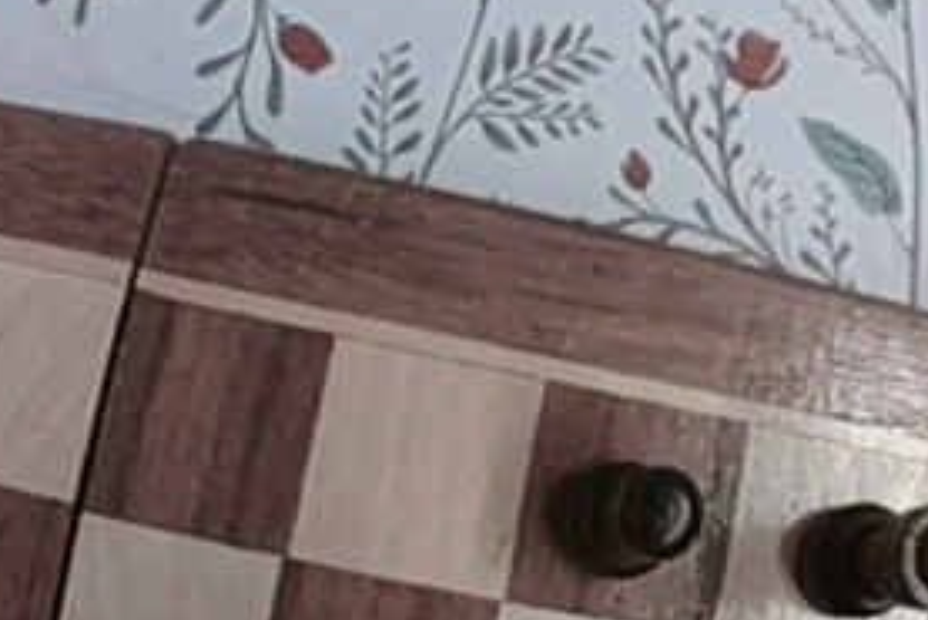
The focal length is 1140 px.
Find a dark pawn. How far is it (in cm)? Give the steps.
Pixel: (862, 561)
Opposite edges: (894, 514), (894, 604)
Span in pixels = 604 - 514 = 90 px
Actual span: about 1.1 cm
Depth = focal length * actual span / span in pixels = 1140 * 1.1 / 90 = 13.9 cm
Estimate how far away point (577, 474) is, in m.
0.155
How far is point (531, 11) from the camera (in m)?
0.194
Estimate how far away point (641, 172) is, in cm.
19.2
